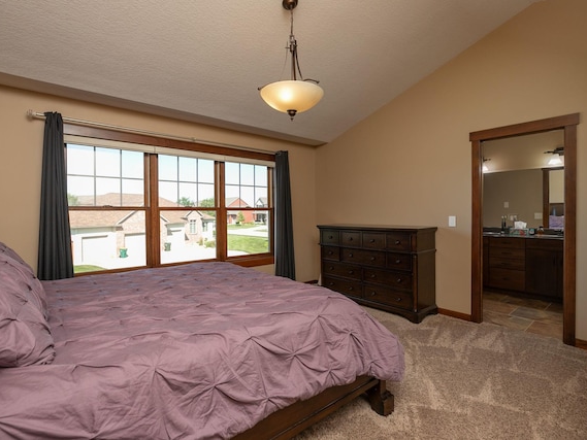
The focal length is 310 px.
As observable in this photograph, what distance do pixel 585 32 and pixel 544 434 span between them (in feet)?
10.6

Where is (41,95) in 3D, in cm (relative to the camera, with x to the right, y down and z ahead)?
(-237, -118, 288)

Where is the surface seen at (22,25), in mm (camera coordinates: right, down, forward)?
(-1942, -1395, 2184)

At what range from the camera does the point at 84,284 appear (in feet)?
7.66

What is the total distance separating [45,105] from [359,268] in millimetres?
3768

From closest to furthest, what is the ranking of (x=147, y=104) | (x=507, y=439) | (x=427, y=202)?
1. (x=507, y=439)
2. (x=147, y=104)
3. (x=427, y=202)

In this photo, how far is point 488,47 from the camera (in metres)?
3.34

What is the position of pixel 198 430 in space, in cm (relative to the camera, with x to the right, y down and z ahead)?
(-35, 79, 115)

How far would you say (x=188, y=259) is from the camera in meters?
4.01

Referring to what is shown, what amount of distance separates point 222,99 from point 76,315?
2.64 m

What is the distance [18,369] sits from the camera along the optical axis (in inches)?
39.9

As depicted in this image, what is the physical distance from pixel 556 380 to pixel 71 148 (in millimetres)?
4628

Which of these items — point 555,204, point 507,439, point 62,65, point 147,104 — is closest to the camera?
point 507,439

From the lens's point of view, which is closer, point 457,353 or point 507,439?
point 507,439

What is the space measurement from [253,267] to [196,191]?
134 centimetres

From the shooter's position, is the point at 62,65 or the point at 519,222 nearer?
the point at 62,65

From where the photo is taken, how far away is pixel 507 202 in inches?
206

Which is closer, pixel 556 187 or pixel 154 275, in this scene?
pixel 154 275

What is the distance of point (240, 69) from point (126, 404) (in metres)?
2.95

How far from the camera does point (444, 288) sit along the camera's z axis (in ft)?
12.3

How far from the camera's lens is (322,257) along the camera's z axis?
4440 millimetres

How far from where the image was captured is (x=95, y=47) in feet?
8.14

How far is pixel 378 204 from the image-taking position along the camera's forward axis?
14.4 ft
